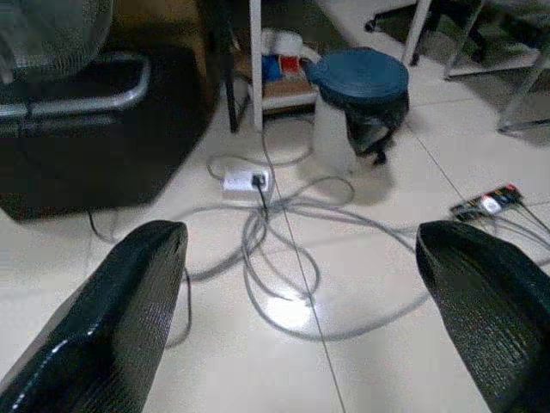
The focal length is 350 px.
> For the log: distance between the spot at pixel (x=225, y=215) and the spot at pixel (x=423, y=266)? Measure in cm.
89
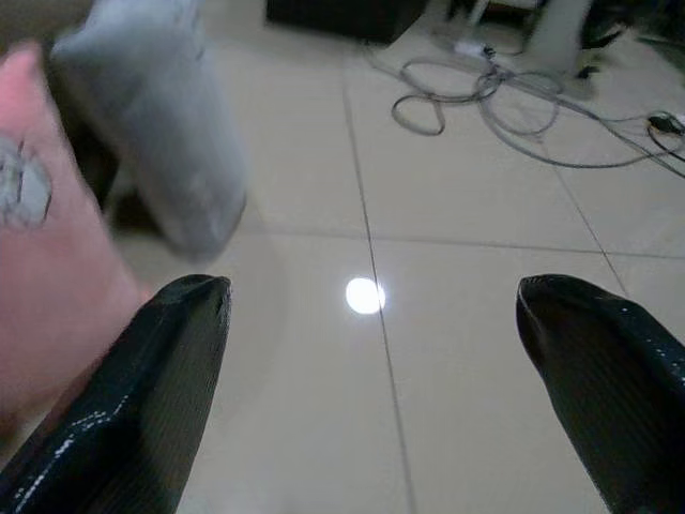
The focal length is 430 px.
> For the log: distance between the spot at pixel (x=299, y=308) and the spot at pixel (x=422, y=153)? Measure in cm.
52
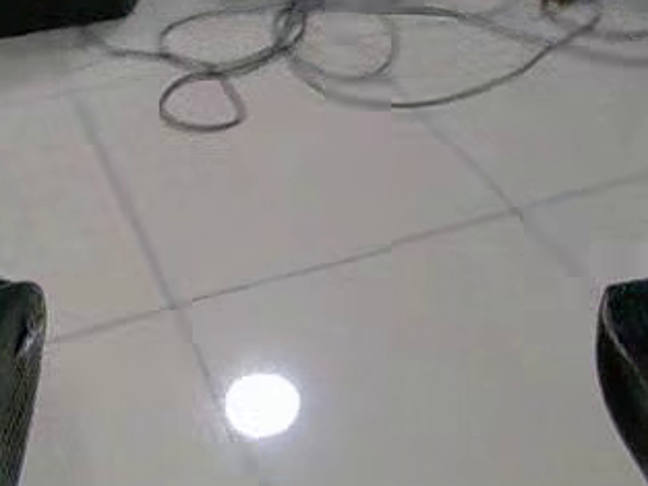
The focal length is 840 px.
> For the log: distance between the spot at pixel (x=642, y=375) and the spot at pixel (x=243, y=369)? Measure in cm.
93
